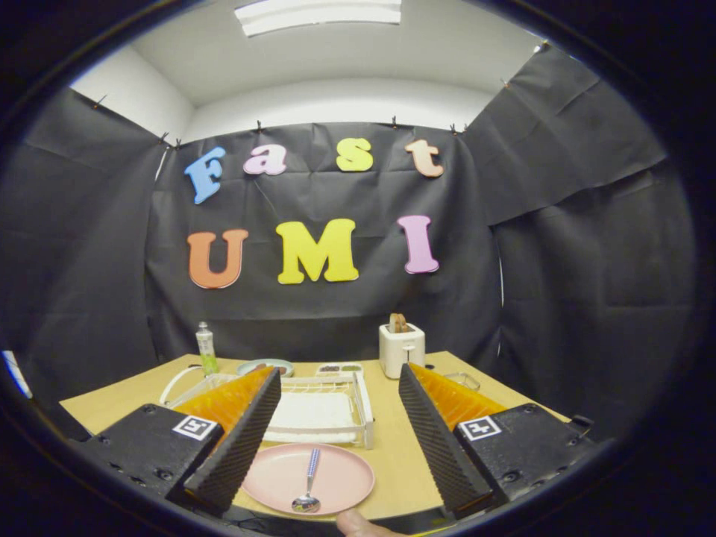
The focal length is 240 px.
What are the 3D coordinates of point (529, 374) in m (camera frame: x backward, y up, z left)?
(-0.723, -0.504, -0.747)

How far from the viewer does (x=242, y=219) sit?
0.98 meters

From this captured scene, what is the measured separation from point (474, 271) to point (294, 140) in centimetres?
118.3

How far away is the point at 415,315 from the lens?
1.01 metres

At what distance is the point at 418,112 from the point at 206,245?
5.168ft

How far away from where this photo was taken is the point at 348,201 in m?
1.05

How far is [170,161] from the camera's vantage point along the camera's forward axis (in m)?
0.96

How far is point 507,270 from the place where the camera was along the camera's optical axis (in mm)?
982

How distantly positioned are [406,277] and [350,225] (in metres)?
0.35

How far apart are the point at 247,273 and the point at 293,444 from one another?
32.63 inches

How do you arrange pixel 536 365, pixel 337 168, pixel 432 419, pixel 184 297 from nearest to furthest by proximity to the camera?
pixel 432 419 → pixel 536 365 → pixel 184 297 → pixel 337 168

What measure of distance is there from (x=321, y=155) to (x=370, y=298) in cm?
83.1

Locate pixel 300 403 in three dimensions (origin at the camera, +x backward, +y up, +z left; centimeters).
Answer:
(-46.9, -36.6, 13.2)

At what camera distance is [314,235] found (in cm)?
100.9

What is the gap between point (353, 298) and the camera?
985mm

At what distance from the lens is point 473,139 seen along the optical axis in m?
1.07

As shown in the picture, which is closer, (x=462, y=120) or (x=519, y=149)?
(x=519, y=149)

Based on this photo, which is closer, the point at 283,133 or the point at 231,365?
the point at 231,365

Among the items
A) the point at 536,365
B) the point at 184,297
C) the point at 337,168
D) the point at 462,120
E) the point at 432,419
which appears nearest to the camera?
the point at 432,419

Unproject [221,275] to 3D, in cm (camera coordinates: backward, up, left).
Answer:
(-93.2, -3.2, 59.3)

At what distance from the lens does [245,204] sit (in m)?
0.99

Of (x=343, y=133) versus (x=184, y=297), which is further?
(x=343, y=133)

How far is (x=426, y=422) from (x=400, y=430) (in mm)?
399
